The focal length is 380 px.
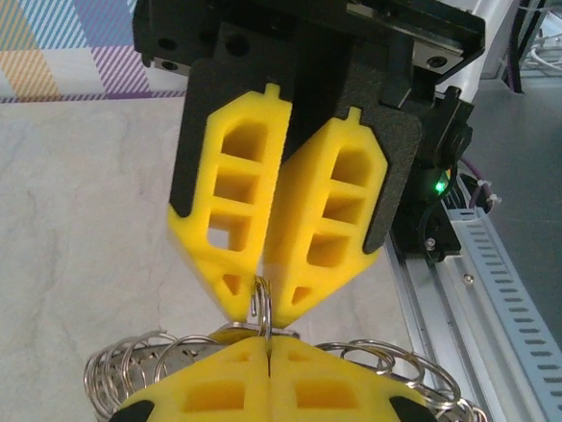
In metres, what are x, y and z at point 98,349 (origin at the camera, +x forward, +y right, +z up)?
(0.343, -0.171, -0.130)

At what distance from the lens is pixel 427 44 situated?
0.369 ft

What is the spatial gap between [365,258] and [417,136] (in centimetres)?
3.6

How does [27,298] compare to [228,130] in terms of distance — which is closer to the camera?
[228,130]

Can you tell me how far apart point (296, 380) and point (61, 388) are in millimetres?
340

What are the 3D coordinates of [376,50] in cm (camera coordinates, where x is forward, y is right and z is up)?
(9.8, 2.4, 4.1)

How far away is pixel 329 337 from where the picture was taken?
35.1cm

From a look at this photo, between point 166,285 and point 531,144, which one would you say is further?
point 531,144

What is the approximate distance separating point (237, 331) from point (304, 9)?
85 millimetres

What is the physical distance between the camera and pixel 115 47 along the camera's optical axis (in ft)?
2.138

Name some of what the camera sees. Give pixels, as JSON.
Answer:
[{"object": "small split ring", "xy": [262, 303]}]

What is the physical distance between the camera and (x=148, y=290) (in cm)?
38.8

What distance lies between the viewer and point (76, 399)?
312mm

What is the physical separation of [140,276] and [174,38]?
0.338 meters

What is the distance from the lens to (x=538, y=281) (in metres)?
0.392

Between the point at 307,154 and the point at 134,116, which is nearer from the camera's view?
the point at 307,154

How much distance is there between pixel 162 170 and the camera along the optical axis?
523mm

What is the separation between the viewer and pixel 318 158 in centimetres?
10.0
